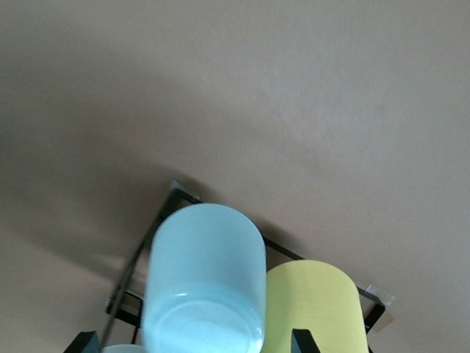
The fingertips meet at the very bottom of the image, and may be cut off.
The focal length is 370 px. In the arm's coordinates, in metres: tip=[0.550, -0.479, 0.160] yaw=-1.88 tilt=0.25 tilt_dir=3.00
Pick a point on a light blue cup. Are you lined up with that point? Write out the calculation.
Light blue cup: pixel (204, 297)
Where the gripper would land: (196, 329)
Offset right in the image ≈ 0.004 m
Offset up in the image ≈ 0.016 m
Image right, in the arm's axes = (cos(yaw), sin(yaw)) = (cos(-1.88), sin(-1.88)) = (-0.304, -0.953)
Image up, in the arm's axes = (-sin(yaw), cos(yaw)) = (0.953, -0.304)
Move = offset right * image right + offset up * image up = 0.004 * (-0.304, -0.953) + 0.016 * (0.953, -0.304) = (0.014, -0.009) m
Goal = tip + move = (0.550, -0.479) + (0.014, -0.009) = (0.564, -0.488) m
Distance to move = sqrt(0.014^2 + (-0.009)^2) = 0.017 m
Lined up (within 0.02 m)? 0.017 < 0.02, so yes
